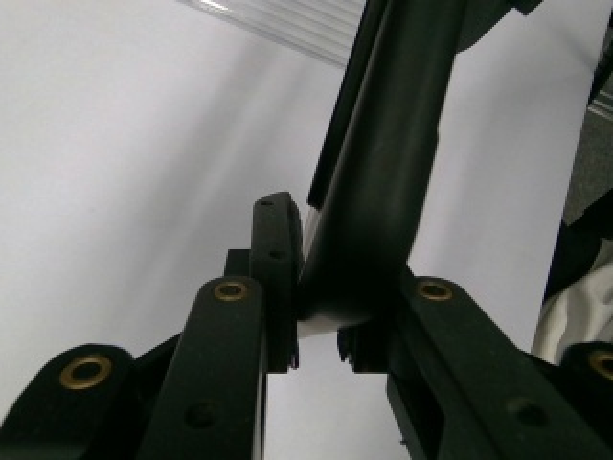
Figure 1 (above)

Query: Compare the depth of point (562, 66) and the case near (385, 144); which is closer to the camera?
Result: case near (385, 144)
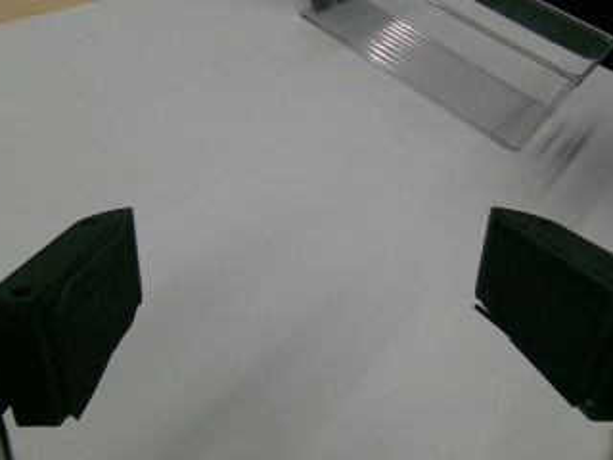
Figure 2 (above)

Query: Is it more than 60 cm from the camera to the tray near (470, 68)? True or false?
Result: False
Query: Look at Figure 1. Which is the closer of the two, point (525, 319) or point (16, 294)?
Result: point (16, 294)
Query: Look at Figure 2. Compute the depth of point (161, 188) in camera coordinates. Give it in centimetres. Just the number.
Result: 26.2
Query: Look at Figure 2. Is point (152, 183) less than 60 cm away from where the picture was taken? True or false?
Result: True
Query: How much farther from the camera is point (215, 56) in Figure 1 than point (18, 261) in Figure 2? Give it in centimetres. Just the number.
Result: 6.3
